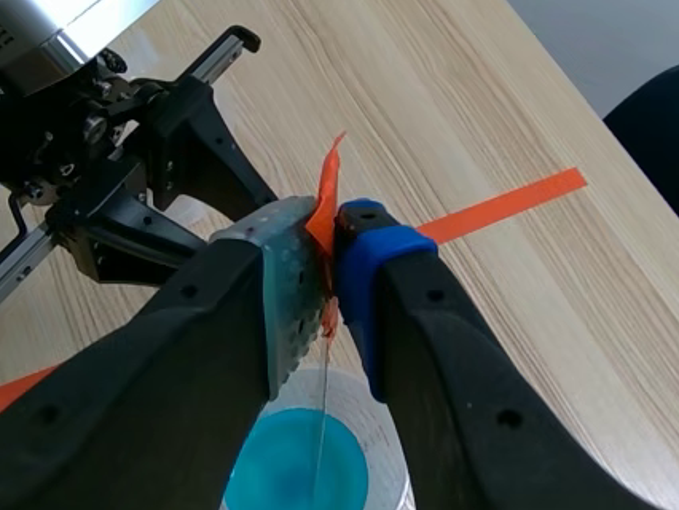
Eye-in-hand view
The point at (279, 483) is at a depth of 368mm.
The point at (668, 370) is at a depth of 463mm.
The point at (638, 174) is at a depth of 550mm.
